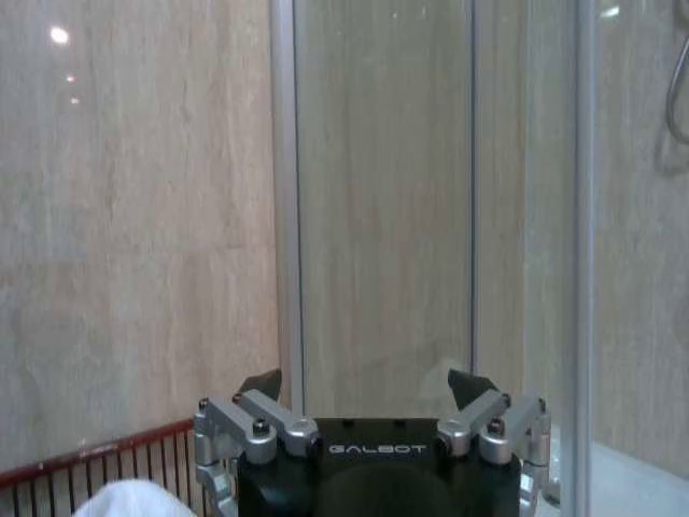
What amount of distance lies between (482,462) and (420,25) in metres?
0.361

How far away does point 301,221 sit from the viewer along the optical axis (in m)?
0.616

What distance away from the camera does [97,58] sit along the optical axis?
1.602 ft

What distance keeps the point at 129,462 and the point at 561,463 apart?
1.824ft

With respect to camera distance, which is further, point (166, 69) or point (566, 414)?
point (166, 69)

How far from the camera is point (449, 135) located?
359 millimetres

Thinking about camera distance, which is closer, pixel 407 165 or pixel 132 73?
pixel 407 165

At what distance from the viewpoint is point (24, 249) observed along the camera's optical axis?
1.480ft

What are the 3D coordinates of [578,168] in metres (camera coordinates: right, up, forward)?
(0.194, 0.058, 0.292)

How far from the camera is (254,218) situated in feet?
2.038

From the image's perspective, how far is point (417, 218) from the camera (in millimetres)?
402

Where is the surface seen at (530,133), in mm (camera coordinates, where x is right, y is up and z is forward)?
(164, 85, 312)

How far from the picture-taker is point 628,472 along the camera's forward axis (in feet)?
2.986

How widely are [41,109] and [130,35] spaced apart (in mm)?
139

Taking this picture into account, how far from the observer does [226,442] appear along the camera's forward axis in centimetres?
14.7

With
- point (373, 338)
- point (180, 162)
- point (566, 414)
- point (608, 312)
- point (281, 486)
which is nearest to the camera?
point (281, 486)

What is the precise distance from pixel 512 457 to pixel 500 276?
8.73 inches

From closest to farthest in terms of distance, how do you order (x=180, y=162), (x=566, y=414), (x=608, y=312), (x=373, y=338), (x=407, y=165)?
(x=566, y=414) < (x=407, y=165) < (x=373, y=338) < (x=180, y=162) < (x=608, y=312)

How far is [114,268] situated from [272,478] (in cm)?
50.0

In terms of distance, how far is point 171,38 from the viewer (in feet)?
1.770

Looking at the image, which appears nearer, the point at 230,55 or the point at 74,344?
the point at 74,344

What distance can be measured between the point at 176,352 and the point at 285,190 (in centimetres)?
26.6

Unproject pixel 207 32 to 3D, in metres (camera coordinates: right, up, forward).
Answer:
(-0.226, 0.277, 0.569)
